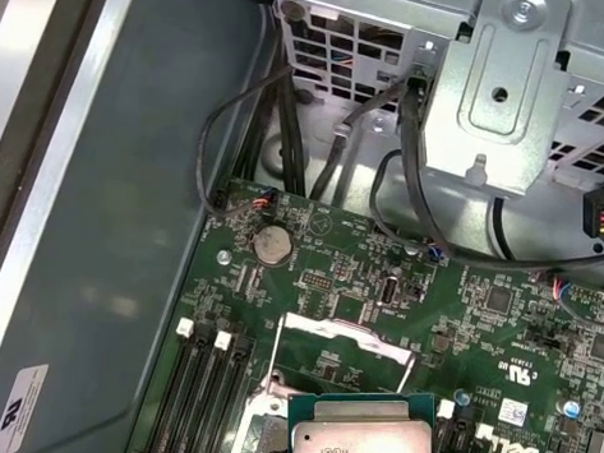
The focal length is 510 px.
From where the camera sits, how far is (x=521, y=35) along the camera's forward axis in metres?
0.198

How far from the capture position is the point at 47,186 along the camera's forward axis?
130 millimetres

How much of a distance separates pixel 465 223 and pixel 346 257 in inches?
2.77

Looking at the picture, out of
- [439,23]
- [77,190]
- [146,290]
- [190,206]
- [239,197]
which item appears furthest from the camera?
[239,197]

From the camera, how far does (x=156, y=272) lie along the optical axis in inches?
9.22

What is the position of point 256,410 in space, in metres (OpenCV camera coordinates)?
(-0.024, 0.095, 0.258)

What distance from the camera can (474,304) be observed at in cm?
26.1

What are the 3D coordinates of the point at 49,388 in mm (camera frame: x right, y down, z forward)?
(-86, 55, 171)

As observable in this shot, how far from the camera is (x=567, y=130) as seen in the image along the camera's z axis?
23.9 cm

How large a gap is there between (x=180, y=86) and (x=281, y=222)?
0.332 ft

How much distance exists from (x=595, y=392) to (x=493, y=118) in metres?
0.159

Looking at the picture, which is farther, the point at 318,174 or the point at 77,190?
the point at 318,174

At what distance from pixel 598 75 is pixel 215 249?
19.5 centimetres

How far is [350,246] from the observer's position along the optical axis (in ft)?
0.890

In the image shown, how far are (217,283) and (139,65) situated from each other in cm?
14.2

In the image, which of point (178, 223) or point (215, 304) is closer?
point (178, 223)

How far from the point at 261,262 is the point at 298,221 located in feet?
0.097

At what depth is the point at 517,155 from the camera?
191 millimetres

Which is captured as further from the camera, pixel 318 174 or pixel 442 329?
pixel 318 174

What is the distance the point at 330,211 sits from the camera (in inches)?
10.86

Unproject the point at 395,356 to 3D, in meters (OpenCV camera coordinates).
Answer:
(0.049, 0.068, 0.259)

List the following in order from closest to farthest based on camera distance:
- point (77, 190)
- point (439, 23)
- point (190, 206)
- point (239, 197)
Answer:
point (77, 190) < point (439, 23) < point (190, 206) < point (239, 197)

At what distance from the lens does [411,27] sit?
8.06 inches
